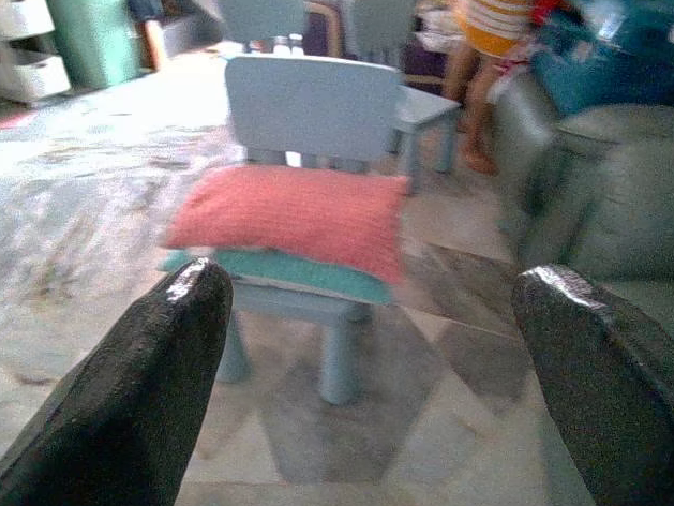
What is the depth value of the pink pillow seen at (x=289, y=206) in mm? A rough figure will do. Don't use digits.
seven hundred eighty-five millimetres
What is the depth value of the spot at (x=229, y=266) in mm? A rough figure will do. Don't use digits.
eight hundred thirteen millimetres
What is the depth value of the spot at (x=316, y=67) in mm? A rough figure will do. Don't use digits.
eight hundred forty-two millimetres
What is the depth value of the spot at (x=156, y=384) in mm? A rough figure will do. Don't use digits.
sixty-five millimetres
